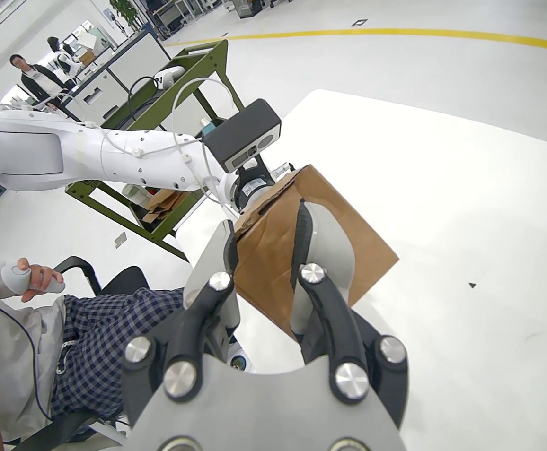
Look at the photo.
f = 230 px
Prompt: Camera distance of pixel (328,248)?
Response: ~9.8 centimetres

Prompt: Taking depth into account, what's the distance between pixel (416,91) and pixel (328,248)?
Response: ~166.8 centimetres

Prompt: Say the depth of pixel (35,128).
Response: ~28.0 centimetres

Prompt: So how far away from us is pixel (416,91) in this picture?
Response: ~127.9 centimetres

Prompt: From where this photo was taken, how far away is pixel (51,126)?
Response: ~28.9 centimetres

